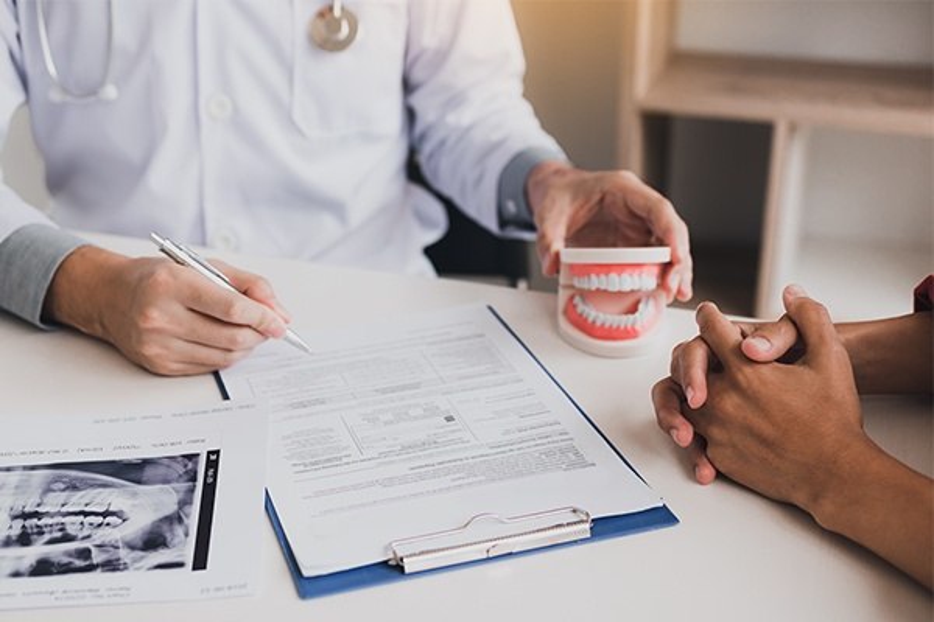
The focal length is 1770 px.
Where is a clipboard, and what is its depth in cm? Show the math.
Location: (464, 535)
Edge pixels: (290, 569), (663, 504)
Apparent size = √((663 - 290)² + (569 - 504)²) = 379 px
Physical size ≈ 21.7 cm
Depth = focal length · physical size / apparent size = 1770 · 21.7 / 379 = 101.3 cm
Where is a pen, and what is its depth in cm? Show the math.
Location: (212, 277)
Edge pixels: (150, 234), (312, 352)
Apparent size = √((312 - 150)² + (352 - 234)²) = 200 px
Physical size ≈ 13.7 cm
Depth = focal length · physical size / apparent size = 1770 · 13.7 / 200 = 121.2 cm
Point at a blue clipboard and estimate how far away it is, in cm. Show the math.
Location: (399, 576)
Edge pixels: (287, 560), (642, 479)
Apparent size = √((642 - 287)² + (560 - 479)²) = 364 px
Physical size ≈ 20.5 cm
Depth = focal length · physical size / apparent size = 1770 · 20.5 / 364 = 99.7 cm
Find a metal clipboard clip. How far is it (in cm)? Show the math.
Location: (491, 538)
Edge pixels: (389, 559), (590, 520)
Apparent size = √((590 - 389)² + (559 - 520)²) = 205 px
Physical size ≈ 11.7 cm
Depth = focal length · physical size / apparent size = 1770 · 11.7 / 205 = 101.0 cm
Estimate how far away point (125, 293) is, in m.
1.221
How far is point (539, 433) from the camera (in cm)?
112.0
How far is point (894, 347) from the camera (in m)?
1.155
